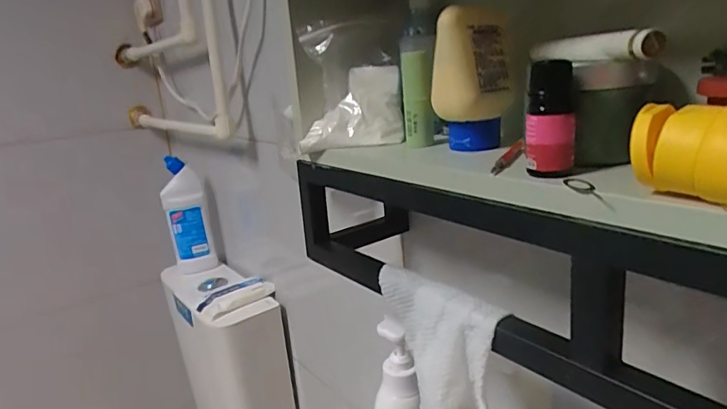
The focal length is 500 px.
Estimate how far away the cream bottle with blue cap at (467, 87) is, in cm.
35.7
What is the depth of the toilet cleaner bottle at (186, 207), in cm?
105.4
